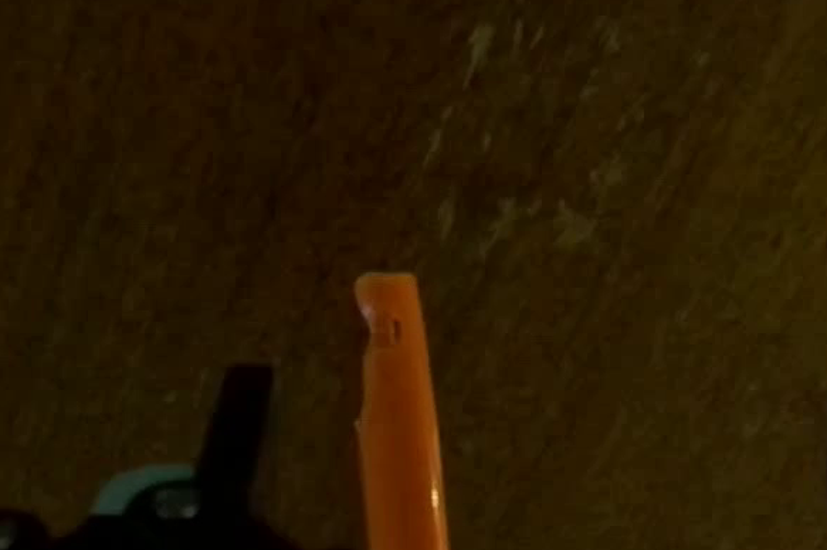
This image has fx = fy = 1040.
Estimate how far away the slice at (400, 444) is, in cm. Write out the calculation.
Actual size ≈ 1.8 cm
Opposite edges: (357, 449), (440, 440)
Size in pixels = √((440 − 357)² + (449 − 440)²) = 83 px
Depth = focal length × actual size ÷ size in pixels = 1040 × 1.8 ÷ 83 = 22.6 cm
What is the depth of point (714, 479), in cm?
27.3
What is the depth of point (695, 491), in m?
0.273
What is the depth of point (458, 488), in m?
0.269
